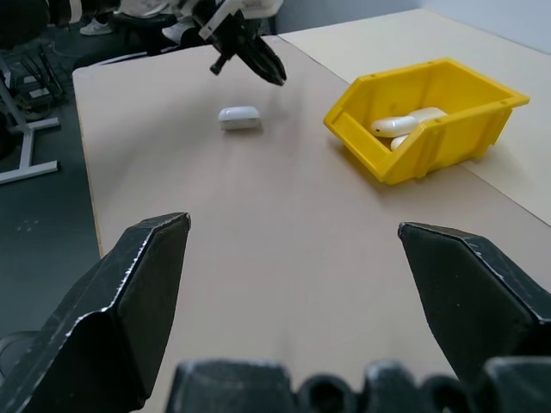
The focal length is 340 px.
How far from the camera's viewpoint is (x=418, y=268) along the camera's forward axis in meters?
0.092

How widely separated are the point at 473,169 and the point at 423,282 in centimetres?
34.3

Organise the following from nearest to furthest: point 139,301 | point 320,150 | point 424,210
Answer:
point 139,301
point 424,210
point 320,150

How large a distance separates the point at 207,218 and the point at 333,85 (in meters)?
0.318

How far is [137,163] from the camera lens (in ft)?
1.301

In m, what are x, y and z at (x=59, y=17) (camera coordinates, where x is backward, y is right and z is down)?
(-0.346, -0.218, -0.191)

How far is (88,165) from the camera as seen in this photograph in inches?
15.57

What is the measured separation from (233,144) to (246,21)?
0.148 meters

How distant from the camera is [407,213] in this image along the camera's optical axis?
326mm

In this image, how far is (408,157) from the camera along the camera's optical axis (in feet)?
1.055

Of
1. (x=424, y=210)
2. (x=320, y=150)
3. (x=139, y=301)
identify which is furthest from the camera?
(x=320, y=150)

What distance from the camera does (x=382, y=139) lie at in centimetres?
40.2

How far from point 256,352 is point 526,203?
297 mm

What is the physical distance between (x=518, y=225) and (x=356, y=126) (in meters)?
0.180

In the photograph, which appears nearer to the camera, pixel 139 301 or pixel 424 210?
pixel 139 301

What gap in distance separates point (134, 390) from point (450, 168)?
1.288ft

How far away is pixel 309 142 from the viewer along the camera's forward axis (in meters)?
0.418

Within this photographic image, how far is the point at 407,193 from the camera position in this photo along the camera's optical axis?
34.7 cm

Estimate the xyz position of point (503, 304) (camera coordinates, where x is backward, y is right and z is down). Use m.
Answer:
(-0.062, 0.042, 0.018)

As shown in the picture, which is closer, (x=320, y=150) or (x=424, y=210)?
(x=424, y=210)

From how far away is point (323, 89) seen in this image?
1.700 ft

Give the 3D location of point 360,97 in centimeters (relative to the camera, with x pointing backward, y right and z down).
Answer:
(-38.9, 10.0, -12.1)

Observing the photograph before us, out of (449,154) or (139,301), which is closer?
(139,301)
